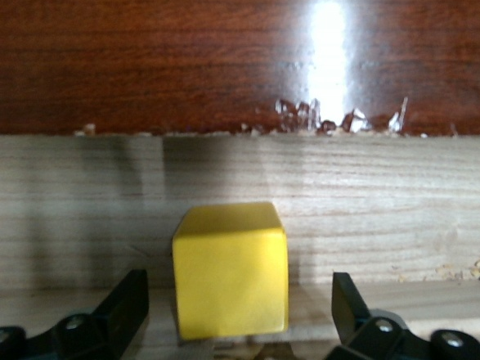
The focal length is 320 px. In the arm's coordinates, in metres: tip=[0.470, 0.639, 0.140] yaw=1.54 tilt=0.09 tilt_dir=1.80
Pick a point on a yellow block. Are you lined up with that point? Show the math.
Yellow block: at (230, 247)
Going straight down, the gripper lands at: (242, 280)
Gap right in the image ≈ -0.005 m
Gap up in the image ≈ 0.027 m
Image right, in the arm's axes = (cos(yaw), sin(yaw)) = (cos(1.54), sin(1.54)) = (0.031, 1.000)
Image up, in the arm's axes = (-sin(yaw), cos(yaw)) = (-1.000, 0.031)
Move = gap right × image right + gap up × image up = -0.005 × (0.031, 1.000) + 0.027 × (-1.000, 0.031) = (-0.027, -0.004) m
New position = tip + move = (0.470, 0.639) + (-0.027, -0.004) = (0.443, 0.635) m
Length of the move = √((-0.027)² + (-0.004)²) = 0.027 m
Lined up (within 0.02 m)? 0.027 ≥ 0.02, so no
